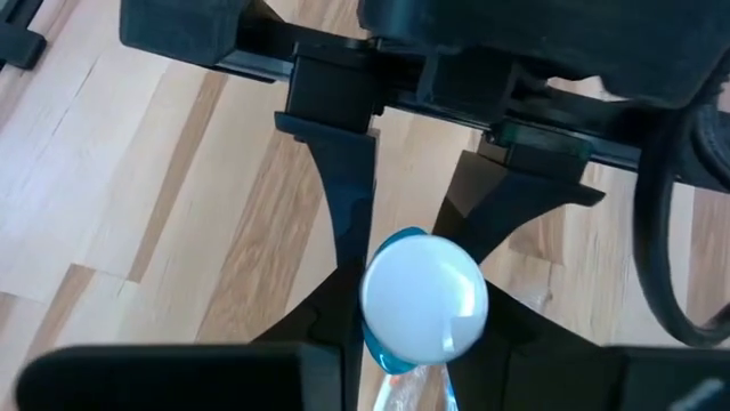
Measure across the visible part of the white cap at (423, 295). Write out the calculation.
True span ≈ 2.3 cm
Edge pixels: (362, 311), (485, 280)
Span in pixels = sqrt((485 - 362)^2 + (311 - 280)^2) = 127 px
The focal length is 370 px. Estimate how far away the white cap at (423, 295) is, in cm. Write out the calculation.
Distance from the camera = focal length * true span / span in pixels = 370 * 2.3 / 127 = 6.7 cm
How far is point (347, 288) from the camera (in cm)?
8.1
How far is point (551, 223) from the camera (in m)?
0.259
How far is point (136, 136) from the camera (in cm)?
24.7
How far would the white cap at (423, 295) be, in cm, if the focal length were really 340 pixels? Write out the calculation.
Distance from the camera = focal length * true span / span in pixels = 340 * 2.3 / 127 = 6.2 cm
